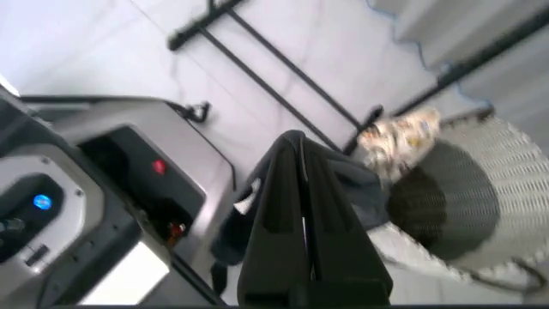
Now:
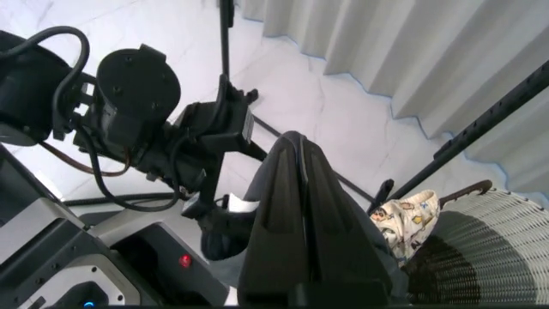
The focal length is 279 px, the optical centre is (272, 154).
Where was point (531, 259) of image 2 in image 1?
[502, 191]
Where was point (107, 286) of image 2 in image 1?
[62, 179]
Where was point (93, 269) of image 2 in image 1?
[45, 161]
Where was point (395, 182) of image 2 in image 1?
[384, 108]
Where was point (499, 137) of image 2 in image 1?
[499, 73]
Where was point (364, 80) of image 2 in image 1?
out of view
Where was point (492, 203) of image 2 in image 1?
[483, 132]
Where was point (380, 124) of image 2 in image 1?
[378, 47]
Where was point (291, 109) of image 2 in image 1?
[284, 18]
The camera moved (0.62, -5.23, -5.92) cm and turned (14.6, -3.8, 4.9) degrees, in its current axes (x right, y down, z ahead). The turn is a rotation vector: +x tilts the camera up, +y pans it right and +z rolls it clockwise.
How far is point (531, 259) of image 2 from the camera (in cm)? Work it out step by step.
Same point in image 1: (502, 191)
Lens distortion: small
Corrected for the turn = (502, 191) rotated by (-14.6, 3.8, -4.9) degrees = (557, 248)
Disparity in x = 557 − 531 = 26 px
Pixels from centre = 557 − 272 = 285 px
Depth = (focal length × move right − pixels from centre × move ahead) ÷ disparity = (279 × 0.62 − 285 × (-5.92)) ÷ 26 = (172.98 − (-1687.2)) ÷ 26 = 1860.18 ÷ 26 = 71.5 cm
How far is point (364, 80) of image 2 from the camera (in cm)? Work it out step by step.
Same point in image 1: out of view, so can't triangulate
Depth ≈ 140.3 cm
